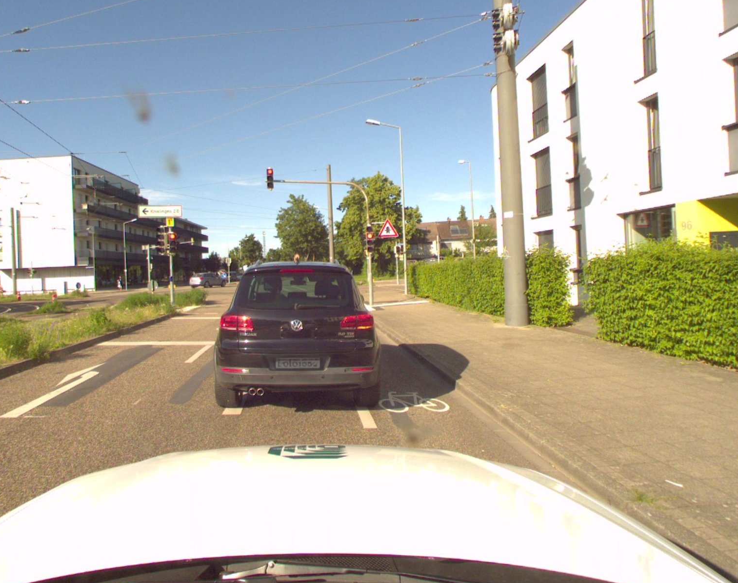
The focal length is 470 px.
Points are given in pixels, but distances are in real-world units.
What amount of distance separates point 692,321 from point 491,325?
463 cm

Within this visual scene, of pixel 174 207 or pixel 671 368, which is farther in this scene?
pixel 174 207

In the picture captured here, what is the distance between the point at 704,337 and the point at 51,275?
63839 millimetres

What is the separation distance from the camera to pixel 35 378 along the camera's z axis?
6.29 metres

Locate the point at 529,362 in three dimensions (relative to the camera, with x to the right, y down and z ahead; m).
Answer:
(2.23, 0.98, 7.33)

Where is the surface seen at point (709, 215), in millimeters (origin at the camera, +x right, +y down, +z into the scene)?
(7274, -1677, 11510)

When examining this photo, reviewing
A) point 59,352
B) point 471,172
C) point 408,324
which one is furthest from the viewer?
point 471,172

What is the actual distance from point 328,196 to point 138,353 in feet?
145

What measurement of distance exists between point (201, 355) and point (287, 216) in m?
61.0

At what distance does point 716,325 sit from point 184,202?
17333mm

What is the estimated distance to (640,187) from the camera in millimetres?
13077

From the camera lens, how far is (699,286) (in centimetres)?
688

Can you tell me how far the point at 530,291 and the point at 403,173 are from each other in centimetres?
1388

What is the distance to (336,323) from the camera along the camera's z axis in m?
4.79

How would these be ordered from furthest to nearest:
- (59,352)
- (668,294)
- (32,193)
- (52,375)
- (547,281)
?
(32,193)
(547,281)
(59,352)
(668,294)
(52,375)

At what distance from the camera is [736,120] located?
10.6 m

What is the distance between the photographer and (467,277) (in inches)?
607

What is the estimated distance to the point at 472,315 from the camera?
44.9 ft

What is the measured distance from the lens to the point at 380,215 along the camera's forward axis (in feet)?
162

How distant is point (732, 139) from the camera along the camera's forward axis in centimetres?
1055

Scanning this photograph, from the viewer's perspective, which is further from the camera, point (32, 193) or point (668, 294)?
point (32, 193)

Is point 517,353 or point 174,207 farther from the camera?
point 174,207

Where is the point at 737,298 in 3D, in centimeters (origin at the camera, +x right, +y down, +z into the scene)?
(433, 6, 643)
